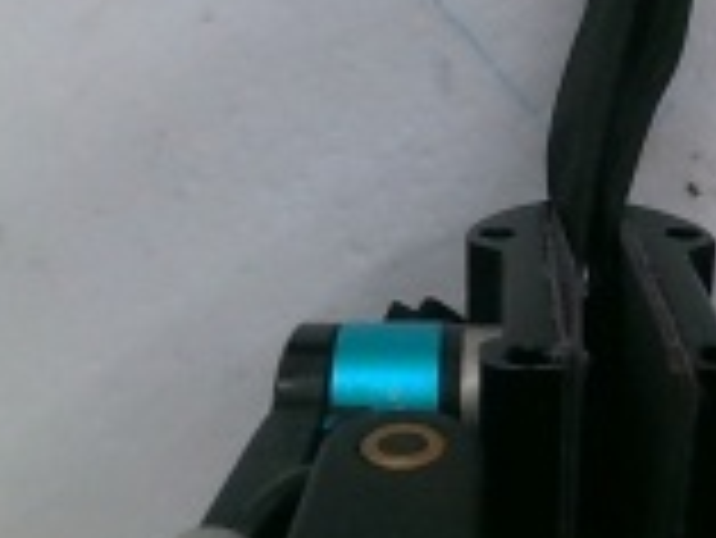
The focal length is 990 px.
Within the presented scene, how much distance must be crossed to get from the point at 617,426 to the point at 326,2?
0.212ft

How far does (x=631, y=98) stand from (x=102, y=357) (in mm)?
70

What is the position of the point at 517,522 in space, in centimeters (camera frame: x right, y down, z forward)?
(1.3, 2.0, 7.7)

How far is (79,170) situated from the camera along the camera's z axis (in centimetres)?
12.6

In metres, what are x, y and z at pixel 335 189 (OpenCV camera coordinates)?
(-0.002, -0.010, 0.119)

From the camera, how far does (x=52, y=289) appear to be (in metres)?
0.125

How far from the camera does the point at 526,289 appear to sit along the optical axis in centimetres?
8.3

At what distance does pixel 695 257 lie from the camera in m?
0.086

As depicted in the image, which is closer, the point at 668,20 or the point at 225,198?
the point at 668,20

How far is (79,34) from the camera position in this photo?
12.7 cm

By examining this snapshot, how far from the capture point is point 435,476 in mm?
66

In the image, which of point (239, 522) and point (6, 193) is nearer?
point (239, 522)

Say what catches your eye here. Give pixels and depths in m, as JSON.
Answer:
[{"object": "strap", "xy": [617, 15], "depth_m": 0.086}]

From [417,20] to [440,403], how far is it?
5.7 centimetres

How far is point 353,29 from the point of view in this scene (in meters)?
0.121

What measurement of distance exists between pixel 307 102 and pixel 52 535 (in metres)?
0.059

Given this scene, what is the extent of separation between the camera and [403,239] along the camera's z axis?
0.117 meters

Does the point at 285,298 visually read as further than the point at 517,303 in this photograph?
Yes
